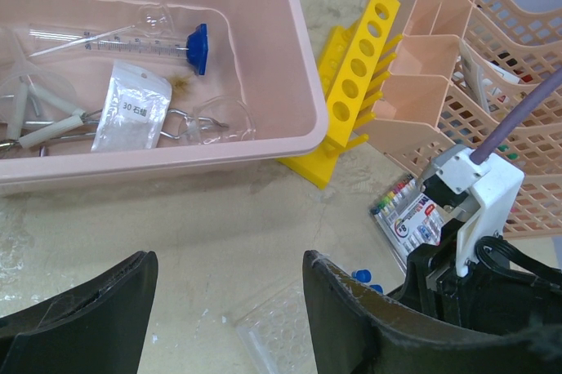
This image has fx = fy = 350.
The way the well plate @ x=287, y=331 must go, vertically in the frame, to land at the small plastic bag @ x=132, y=106 is up.
direction to move the well plate @ x=287, y=331 to reach the small plastic bag @ x=132, y=106, left or right: left
